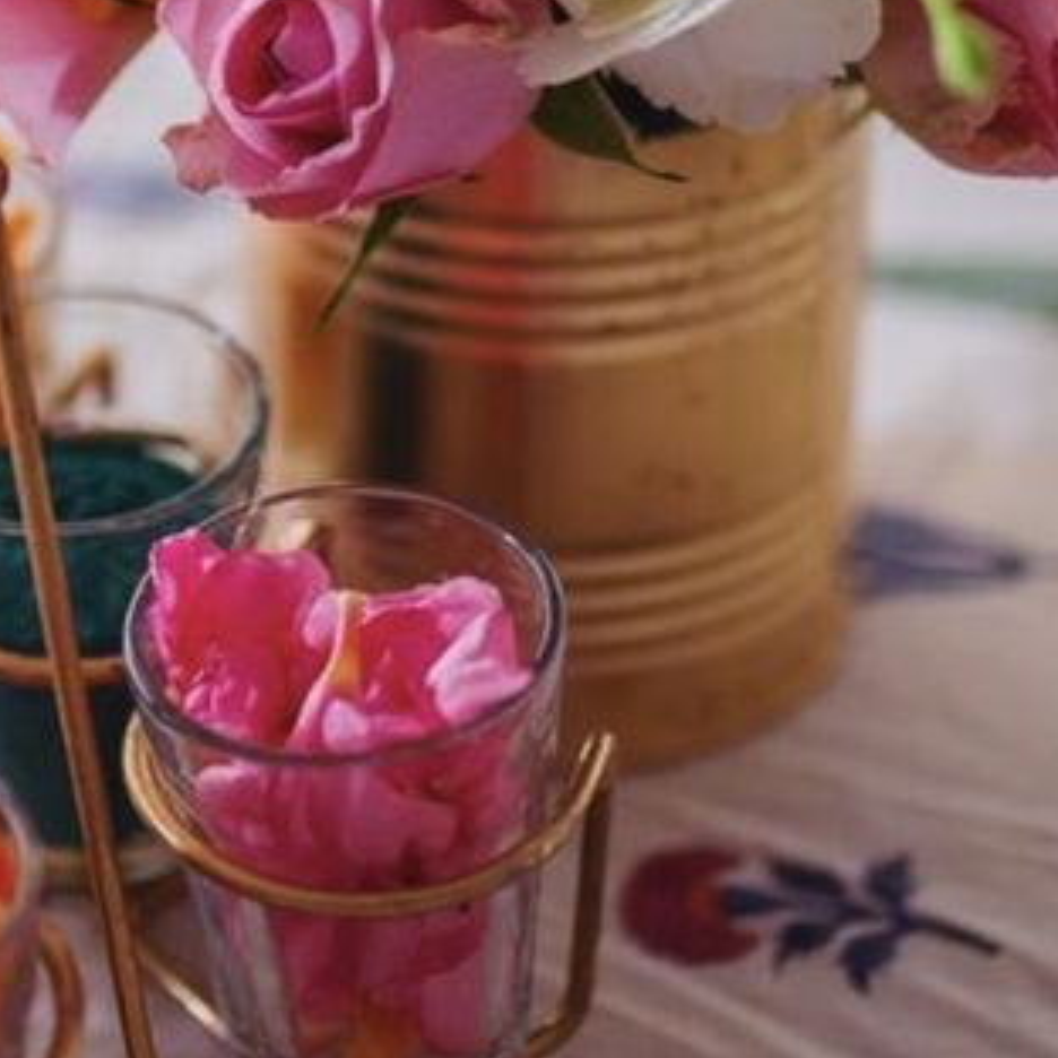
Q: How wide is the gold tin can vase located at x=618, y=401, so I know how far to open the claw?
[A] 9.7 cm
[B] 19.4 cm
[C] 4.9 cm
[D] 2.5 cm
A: A
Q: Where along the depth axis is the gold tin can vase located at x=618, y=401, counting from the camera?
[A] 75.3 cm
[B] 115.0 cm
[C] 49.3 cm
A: A
